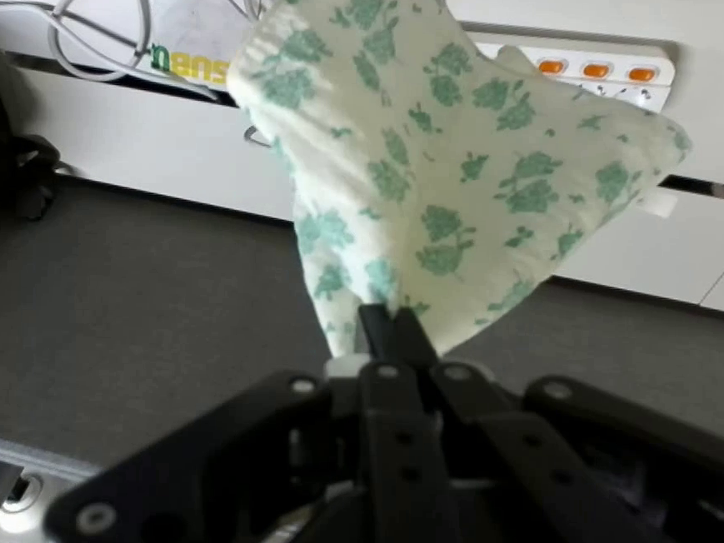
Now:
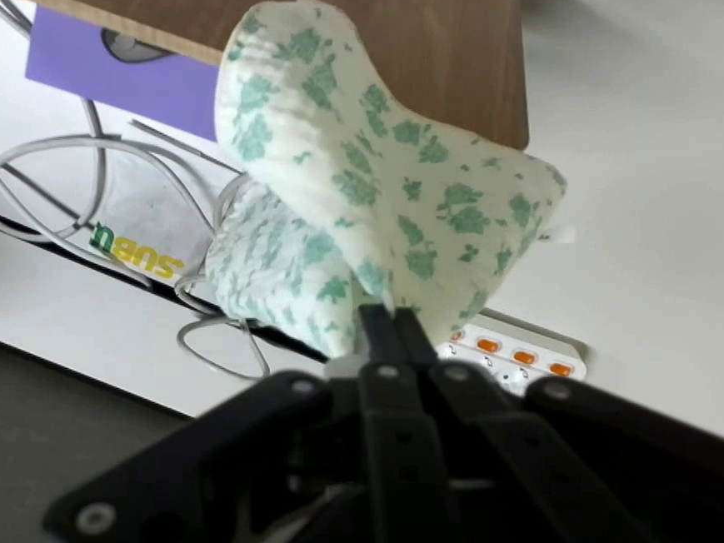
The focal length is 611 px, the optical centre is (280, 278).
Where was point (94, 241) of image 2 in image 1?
[155, 63]
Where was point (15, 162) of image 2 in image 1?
[72, 7]
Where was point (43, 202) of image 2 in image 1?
[105, 39]
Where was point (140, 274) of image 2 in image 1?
[201, 86]
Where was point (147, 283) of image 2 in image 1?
[212, 95]
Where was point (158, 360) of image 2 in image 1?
[245, 171]
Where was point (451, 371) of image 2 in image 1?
on the gripper
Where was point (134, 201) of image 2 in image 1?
[176, 12]
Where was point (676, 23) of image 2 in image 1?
out of view
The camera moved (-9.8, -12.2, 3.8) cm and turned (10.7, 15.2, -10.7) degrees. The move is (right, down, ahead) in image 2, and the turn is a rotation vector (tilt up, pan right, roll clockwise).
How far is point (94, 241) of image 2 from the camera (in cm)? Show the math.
Match in image 1: (155, 63)
Lens distortion: small
Without the rotation = (155, 63) rotated by (-10.7, -15.2, 10.7) degrees = (19, 137)
Disparity in y = 137 − 241 = -104 px
Pixels from centre = 137 − 278 = -141 px
Depth = (focal length × move down − pixels from centre × move ahead) ÷ disparity = (611 × (-12.2) − (-141) × 3.8) ÷ (-104) = (-7454.2 − (-535.8)) ÷ (-104) = -6918.4 ÷ (-104) = 66.5 cm
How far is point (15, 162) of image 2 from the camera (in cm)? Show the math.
Match in image 1: (72, 7)
Lens distortion: small
Without the rotation = (72, 7) rotated by (-10.7, -15.2, 10.7) degrees = (-58, 61)
Disparity in y = 61 − 162 = -101 px
Pixels from centre = 61 − 278 = -217 px
Depth = (focal length × move down − pixels from centre × move ahead) ÷ disparity = (611 × (-12.2) − (-217) × 3.8) ÷ (-101) = (-7454.2 − (-824.6)) ÷ (-101) = -6629.6 ÷ (-101) = 65.6 cm
